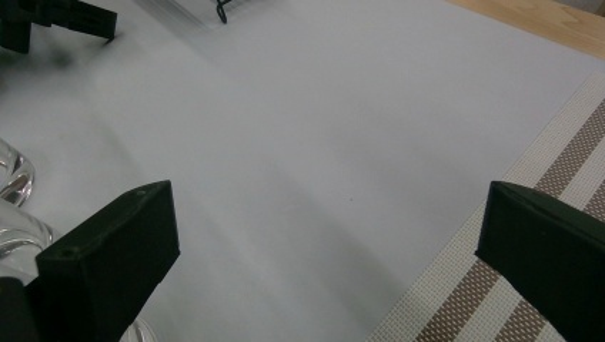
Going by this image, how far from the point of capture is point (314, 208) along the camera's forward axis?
0.567ft

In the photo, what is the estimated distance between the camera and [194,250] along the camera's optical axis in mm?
166

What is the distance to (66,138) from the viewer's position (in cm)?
22.0

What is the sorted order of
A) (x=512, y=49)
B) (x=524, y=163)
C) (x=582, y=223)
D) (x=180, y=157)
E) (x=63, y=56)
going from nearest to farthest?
1. (x=582, y=223)
2. (x=524, y=163)
3. (x=180, y=157)
4. (x=512, y=49)
5. (x=63, y=56)

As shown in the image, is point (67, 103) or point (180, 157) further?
point (67, 103)

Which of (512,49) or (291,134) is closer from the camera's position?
(291,134)

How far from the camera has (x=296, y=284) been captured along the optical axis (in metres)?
0.152

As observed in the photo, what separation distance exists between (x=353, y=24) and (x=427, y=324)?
8.84 inches

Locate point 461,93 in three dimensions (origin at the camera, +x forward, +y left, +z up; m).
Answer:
(0.207, -0.107, 0.052)

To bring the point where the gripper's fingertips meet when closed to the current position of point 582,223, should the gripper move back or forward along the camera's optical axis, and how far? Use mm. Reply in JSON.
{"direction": "back", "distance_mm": 47}

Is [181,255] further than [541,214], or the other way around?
[181,255]

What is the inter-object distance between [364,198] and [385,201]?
0.012 metres

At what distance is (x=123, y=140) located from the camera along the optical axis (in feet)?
0.701

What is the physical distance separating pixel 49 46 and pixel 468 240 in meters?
0.374

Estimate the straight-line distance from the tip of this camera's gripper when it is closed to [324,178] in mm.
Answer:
70

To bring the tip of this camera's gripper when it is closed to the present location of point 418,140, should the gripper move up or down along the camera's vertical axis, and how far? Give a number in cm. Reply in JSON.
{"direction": "up", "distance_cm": 2.5}

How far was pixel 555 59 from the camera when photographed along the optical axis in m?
0.215

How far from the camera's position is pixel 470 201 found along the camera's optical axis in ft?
0.546

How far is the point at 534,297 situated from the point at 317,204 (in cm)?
11.2

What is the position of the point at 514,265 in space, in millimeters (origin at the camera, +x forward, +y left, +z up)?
(78, -54, -24)

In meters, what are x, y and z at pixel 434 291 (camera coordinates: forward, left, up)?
(0.144, -0.062, -0.056)

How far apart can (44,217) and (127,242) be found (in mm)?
168

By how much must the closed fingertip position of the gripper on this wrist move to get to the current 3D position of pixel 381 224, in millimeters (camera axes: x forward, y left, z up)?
(52, -33, -22)

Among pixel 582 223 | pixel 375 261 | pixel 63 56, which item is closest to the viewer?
pixel 582 223

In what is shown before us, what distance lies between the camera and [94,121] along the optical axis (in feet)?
0.742

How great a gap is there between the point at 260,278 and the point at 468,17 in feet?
0.832

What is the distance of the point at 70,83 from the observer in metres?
0.253
